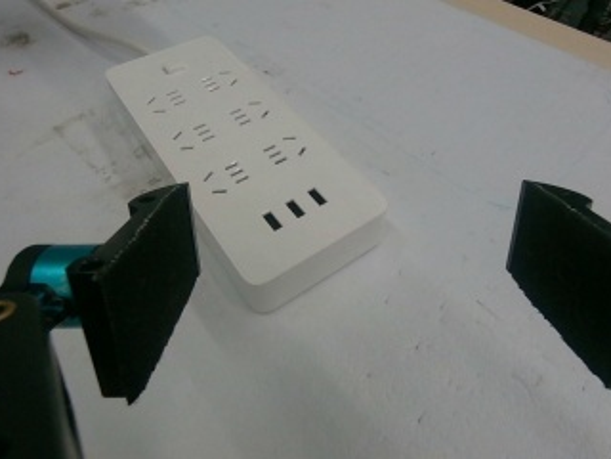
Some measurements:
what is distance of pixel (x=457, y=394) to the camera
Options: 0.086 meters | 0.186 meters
0.186 meters

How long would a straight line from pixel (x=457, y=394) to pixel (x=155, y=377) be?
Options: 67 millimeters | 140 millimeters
140 millimeters

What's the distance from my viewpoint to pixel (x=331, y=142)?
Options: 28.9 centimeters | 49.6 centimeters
28.9 centimeters

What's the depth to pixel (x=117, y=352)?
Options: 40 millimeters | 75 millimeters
75 millimeters

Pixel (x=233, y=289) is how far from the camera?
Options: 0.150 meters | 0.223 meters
0.223 meters

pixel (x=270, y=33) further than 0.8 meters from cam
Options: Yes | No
No

